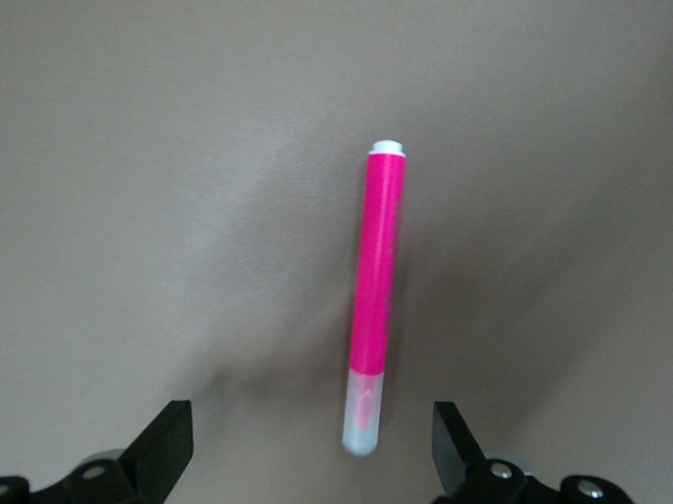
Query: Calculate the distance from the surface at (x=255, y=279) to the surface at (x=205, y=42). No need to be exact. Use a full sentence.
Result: Taking depth into account, the surface at (x=255, y=279) and the surface at (x=205, y=42) are 0.10 m apart.
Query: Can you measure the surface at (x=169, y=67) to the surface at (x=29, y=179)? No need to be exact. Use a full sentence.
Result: The distance separating the surface at (x=169, y=67) and the surface at (x=29, y=179) is roughly 0.08 m.
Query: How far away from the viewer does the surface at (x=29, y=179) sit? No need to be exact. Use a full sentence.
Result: The surface at (x=29, y=179) lies at roughly 0.17 m from the camera.
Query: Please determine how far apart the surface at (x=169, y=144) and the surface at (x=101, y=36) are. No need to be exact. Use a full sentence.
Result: In the real scene, the surface at (x=169, y=144) and the surface at (x=101, y=36) are separated by 0.05 m, point to point.
